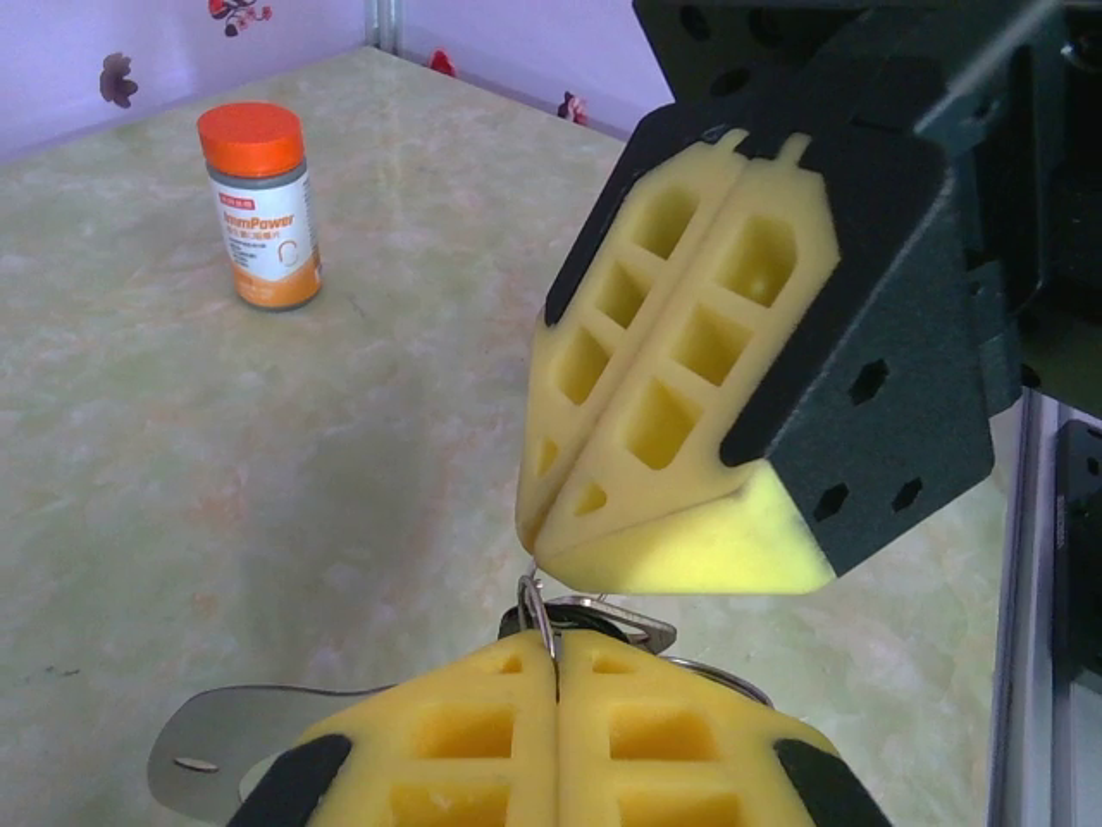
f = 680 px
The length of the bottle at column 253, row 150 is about 115 millimetres.
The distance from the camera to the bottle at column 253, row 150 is 346 millimetres.
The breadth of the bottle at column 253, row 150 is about 51 millimetres.
